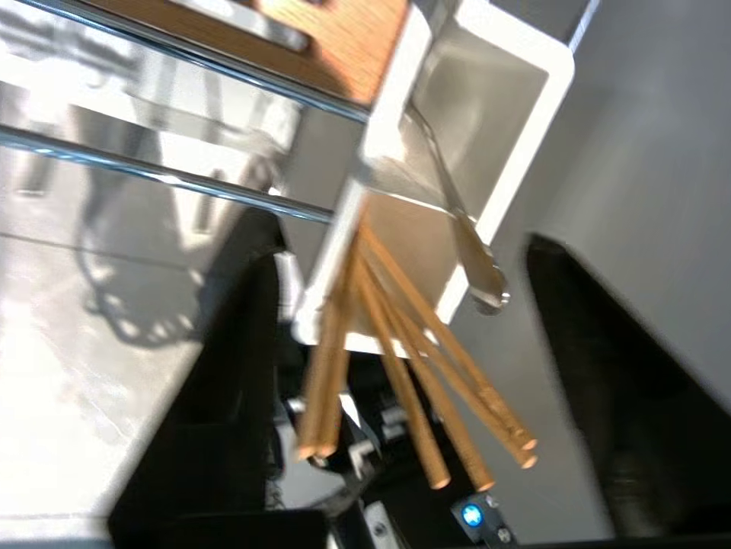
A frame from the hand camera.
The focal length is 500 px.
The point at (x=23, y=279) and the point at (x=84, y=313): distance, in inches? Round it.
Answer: 4 inches.
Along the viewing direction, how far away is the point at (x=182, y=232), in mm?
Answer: 770 millimeters.
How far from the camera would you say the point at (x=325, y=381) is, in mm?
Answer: 190 millimeters.
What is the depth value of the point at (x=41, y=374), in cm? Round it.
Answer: 81 centimeters.
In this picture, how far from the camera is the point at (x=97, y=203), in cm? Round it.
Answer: 72 centimeters.
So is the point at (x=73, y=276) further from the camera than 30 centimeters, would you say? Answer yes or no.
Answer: Yes.
